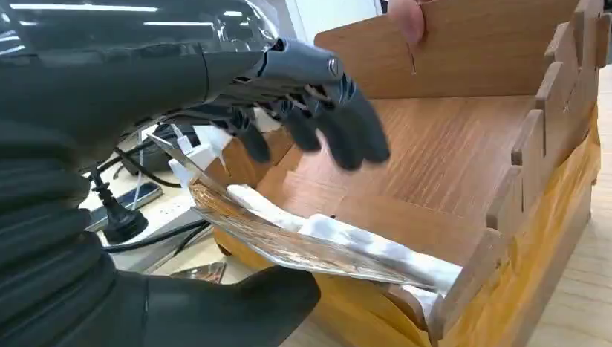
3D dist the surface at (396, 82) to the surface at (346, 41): 5 cm
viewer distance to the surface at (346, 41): 26 cm
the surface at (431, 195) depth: 18 cm
